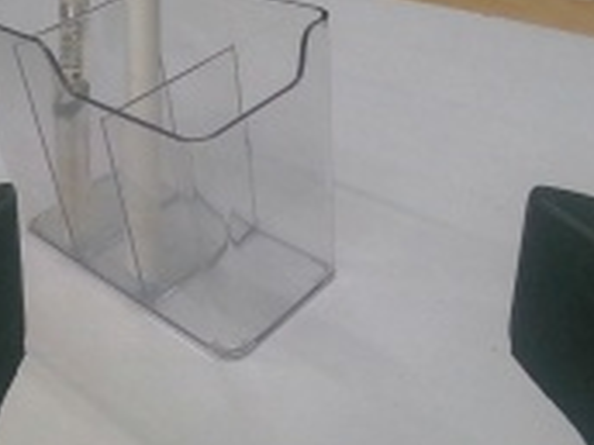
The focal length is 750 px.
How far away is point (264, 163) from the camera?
22.1cm

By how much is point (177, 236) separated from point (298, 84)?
0.191 feet

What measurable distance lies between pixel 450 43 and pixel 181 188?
26.5cm

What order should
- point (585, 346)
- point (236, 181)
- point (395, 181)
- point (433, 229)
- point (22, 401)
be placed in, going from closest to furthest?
1. point (585, 346)
2. point (236, 181)
3. point (22, 401)
4. point (433, 229)
5. point (395, 181)

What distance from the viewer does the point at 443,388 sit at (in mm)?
239

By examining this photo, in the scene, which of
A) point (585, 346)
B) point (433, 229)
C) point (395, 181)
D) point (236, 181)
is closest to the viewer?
point (585, 346)

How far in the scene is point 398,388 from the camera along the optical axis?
24.0cm

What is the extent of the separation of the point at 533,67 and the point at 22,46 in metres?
0.271

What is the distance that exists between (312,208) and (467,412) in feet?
0.252

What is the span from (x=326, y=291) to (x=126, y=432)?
87mm

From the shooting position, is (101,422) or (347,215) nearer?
(101,422)

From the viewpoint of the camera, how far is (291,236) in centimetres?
24.8

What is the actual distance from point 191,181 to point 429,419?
0.099 meters

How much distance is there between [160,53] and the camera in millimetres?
272

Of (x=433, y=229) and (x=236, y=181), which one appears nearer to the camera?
(x=236, y=181)

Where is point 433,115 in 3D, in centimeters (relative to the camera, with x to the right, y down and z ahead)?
(6.3, -5.1, 36.9)

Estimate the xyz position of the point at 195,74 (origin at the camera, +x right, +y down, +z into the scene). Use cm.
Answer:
(-3.4, -4.9, 24.3)

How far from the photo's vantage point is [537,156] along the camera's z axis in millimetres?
336

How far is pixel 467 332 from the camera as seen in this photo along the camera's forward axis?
257 mm

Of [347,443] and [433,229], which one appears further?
[433,229]

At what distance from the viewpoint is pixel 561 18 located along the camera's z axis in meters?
0.480

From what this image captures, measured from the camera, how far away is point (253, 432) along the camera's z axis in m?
0.227

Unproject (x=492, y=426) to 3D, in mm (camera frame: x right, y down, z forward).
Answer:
(55, 58, 229)
